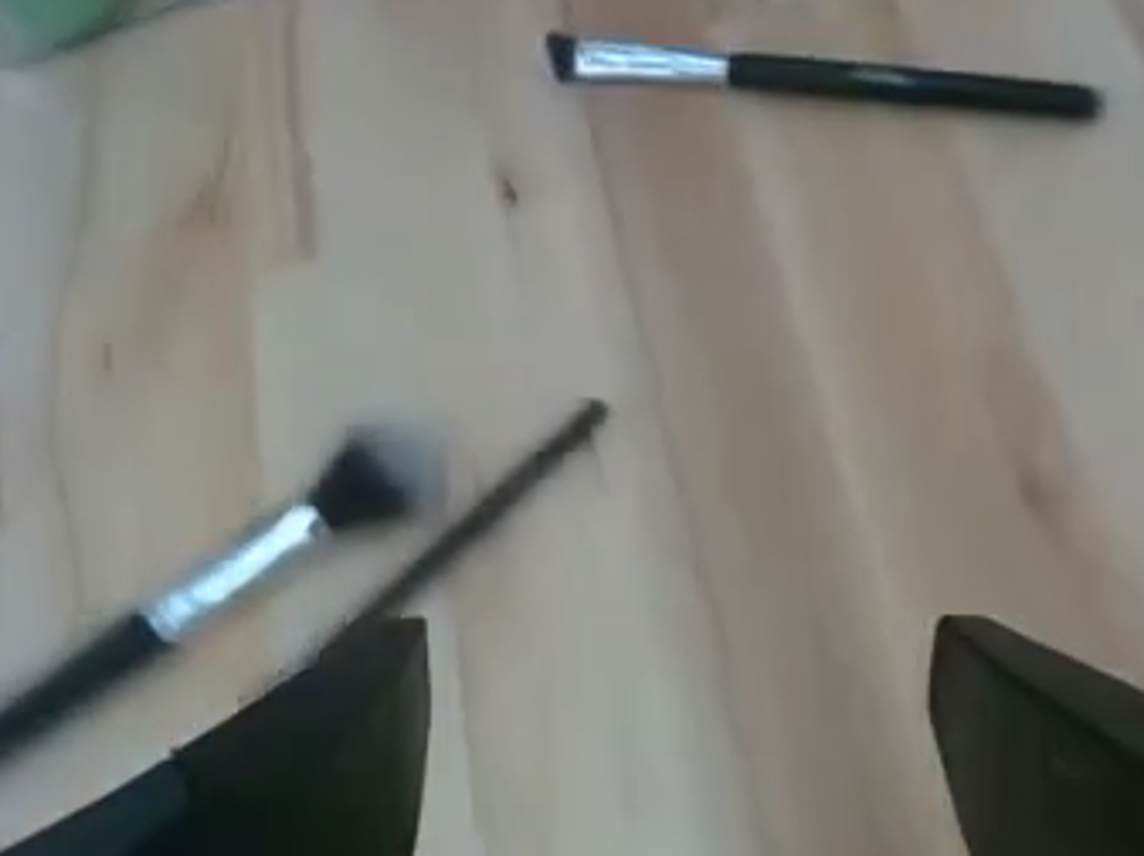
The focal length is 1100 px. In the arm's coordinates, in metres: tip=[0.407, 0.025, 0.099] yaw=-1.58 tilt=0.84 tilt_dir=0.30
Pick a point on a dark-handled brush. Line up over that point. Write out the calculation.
Dark-handled brush: pixel (585, 59)
Going straight down, the gripper lands at: (847, 810)
Gap right in the image ~ -0.045 m
Gap up in the image ~ 0.183 m
Image right, in the arm's axes = (cos(yaw), sin(yaw)) = (cos(-1.58), sin(-1.58)) = (-0.009, -1.000)
Image up, in the arm's axes = (-sin(yaw), cos(yaw)) = (1.000, -0.009)
Move = gap right * image right + gap up * image up = -0.045 * (-0.009, -1.000) + 0.183 * (1.000, -0.009) = (0.183, 0.043) m
Target = tip + move = (0.407, 0.025) + (0.183, 0.043) = (0.590, 0.068) m
Length of the move = sqrt(0.183**2 + 0.043**2) = 0.188 m
Lined up before moving (within 0.02 m)? 0.188 >= 0.02, so no
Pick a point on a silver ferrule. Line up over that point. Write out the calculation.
Silver ferrule: pixel (286, 535)
Going straight down, the gripper lands at: (847, 810)
Gap right in the image ~ -0.117 m
Gap up in the image ~ 0.064 m
Image right, in the arm's axes = (cos(yaw), sin(yaw)) = (cos(-1.58), sin(-1.58)) = (-0.009, -1.000)
Image up, in the arm's axes = (-sin(yaw), cos(yaw)) = (1.000, -0.009)
Move = gap right * image right + gap up * image up = -0.117 * (-0.009, -1.000) + 0.064 * (1.000, -0.009) = (0.065, 0.116) m
Target = tip + move = (0.407, 0.025) + (0.065, 0.116) = (0.472, 0.141) m
Length of the move = sqrt(0.065**2 + 0.116**2) = 0.133 m
Lined up before moving (within 0.02 m)? 0.133 >= 0.02, so no
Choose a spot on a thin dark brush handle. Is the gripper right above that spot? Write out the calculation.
Thin dark brush handle: pixel (768, 73)
Going straight down, the gripper lands at: (847, 810)
Gap right in the image ~ 0.000 m
Gap up in the image ~ 0.164 m
Image right, in the arm's axes = (cos(yaw), sin(yaw)) = (cos(-1.58), sin(-1.58)) = (-0.009, -1.000)
Image up, in the arm's axes = (-sin(yaw), cos(yaw)) = (1.000, -0.009)
Move = gap right * image right + gap up * image up = 0.000 * (-0.009, -1.000) + 0.164 * (1.000, -0.009) = (0.164, -0.001) m
Target = tip + move = (0.407, 0.025) + (0.164, -0.001) = (0.571, 0.024) m
Length of the move = sqrt(0.164**2 + (-0.001)**2) = 0.164 m
Lined up (within 0.02 m)? 0.164 >= 0.02, so no
